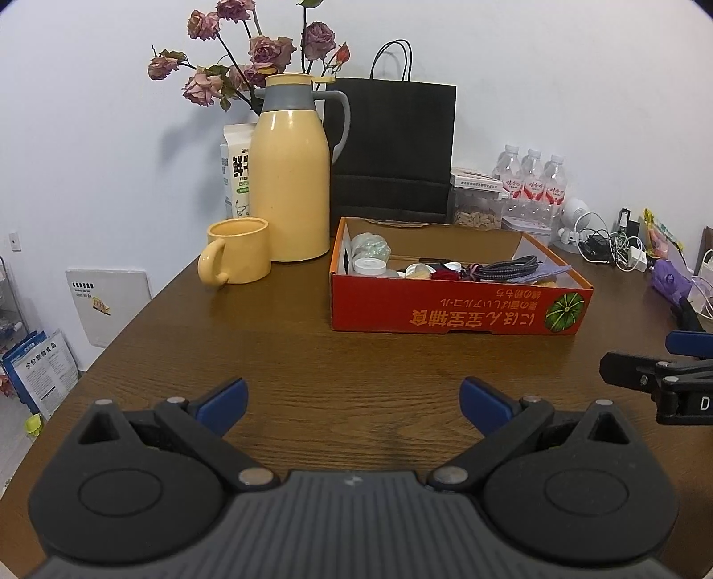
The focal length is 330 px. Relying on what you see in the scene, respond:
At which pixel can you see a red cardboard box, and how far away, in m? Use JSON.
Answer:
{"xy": [450, 312], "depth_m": 0.356}

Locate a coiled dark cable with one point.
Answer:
(513, 270)

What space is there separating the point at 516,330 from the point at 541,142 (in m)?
0.56

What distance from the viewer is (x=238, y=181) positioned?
0.56 m

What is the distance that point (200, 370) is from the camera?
30.3 centimetres

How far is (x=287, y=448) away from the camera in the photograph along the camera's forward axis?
0.23 m

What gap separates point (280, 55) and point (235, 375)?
1.632 ft

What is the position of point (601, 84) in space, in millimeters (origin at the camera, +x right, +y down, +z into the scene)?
(640, -549, 543)

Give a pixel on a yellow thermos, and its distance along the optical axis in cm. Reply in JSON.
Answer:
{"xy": [290, 178], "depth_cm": 48.3}

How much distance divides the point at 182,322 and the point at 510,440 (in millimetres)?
397

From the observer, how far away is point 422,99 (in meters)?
0.54

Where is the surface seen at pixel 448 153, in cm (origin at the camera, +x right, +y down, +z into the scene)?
(17.9, -27.5, 57.7)

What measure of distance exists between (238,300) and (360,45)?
0.60 metres

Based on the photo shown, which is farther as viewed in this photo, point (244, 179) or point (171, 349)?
point (244, 179)

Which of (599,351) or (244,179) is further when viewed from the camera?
(244,179)

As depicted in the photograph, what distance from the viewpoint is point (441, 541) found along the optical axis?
0.04 metres

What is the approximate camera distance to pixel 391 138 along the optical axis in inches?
22.96

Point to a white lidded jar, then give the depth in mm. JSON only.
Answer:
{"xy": [370, 266], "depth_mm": 408}

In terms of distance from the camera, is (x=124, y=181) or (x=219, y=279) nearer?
(x=219, y=279)

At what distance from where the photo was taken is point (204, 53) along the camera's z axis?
0.58m

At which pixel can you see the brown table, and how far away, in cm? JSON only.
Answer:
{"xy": [357, 379], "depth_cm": 30.4}

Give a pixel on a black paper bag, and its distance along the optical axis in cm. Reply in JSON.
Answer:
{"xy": [392, 147], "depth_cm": 59.1}

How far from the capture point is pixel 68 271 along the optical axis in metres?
0.87
